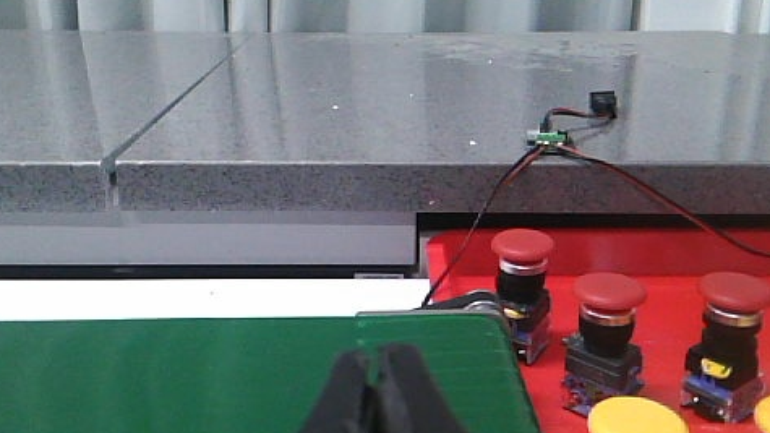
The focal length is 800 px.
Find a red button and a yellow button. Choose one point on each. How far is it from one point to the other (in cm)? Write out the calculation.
Red button: at (740, 292), depth ≈ 41.6 cm
Yellow button: at (634, 428), depth ≈ 31.1 cm
Difference in the image plane ≈ 9.7 cm
Depth difference = 41.6 - 31.1 = 10.5 cm
Straight-line distance = sqrt(difference in the image plane^2 + depth difference^2) = sqrt(9.7^2 + 10.5^2) = 14.3 cm
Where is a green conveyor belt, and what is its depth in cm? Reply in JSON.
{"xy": [5, 428], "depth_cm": 33.0}
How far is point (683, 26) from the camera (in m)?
1.186
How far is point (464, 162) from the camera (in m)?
0.571
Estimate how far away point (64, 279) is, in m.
0.624
